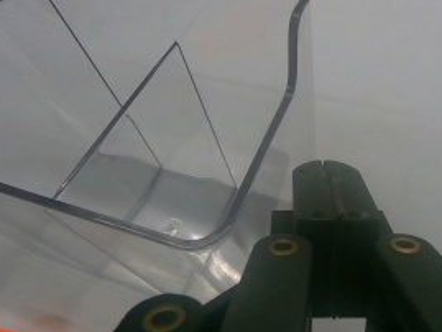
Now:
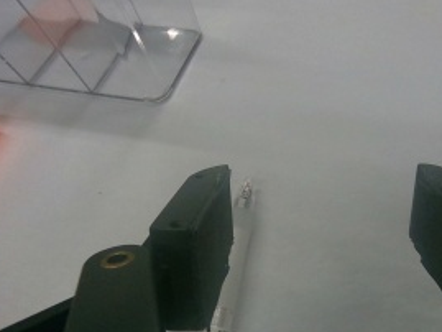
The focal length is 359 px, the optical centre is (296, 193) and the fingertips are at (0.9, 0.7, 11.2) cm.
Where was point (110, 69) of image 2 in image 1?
[187, 285]
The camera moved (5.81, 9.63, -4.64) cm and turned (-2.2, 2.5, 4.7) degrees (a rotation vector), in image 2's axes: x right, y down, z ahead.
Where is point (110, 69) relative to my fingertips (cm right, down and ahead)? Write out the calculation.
Match in image 1: (187, 285)
Lens distortion: small
Corrected for the turn = (187, 285) rotated by (2.2, -2.5, -4.7) degrees = (178, 281)
Parallax in y = 281 − 69 = 212 px
Pixels from centre = 281 − 193 = 88 px
Depth = (focal length × move down − pixels from centre × move ahead) / parallax = (359 × 9.63 − 88 × (-4.64)) / 212 = (3457.17 − (-408.32)) / 212 = 3865.49 / 212 = 18.2 cm
Right of the camera = (x − centre x) × depth / focal length = (110 − 296) × 18.2 / 359 = -9.4 cm
Down from the camera = (y − centre y) × depth / focal length = (69 − 193) × 18.2 / 359 = -6.3 cm
From the fingertips = (right, down, depth) − fingertips = (-9.4, -6.3, 18.2) − (0.9, 0.7, 11.2) = (-10.3, -7.0, 7.0) cm
Between the fingers? no
